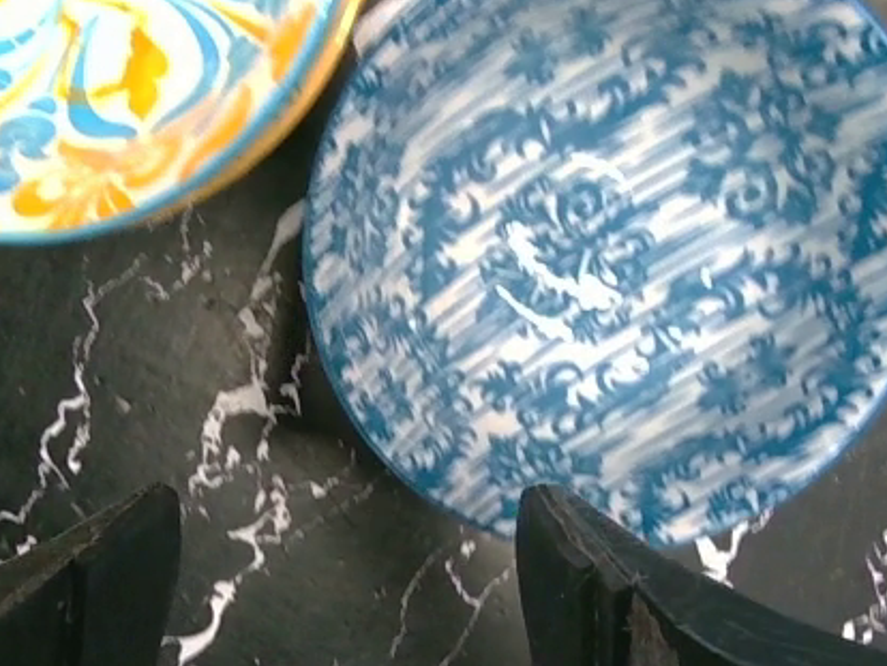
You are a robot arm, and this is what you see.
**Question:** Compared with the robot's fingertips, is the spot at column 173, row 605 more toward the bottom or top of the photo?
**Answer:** bottom

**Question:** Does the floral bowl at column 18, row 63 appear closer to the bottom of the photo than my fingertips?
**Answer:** no

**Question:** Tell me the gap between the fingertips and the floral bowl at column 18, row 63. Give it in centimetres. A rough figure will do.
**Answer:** 12 centimetres

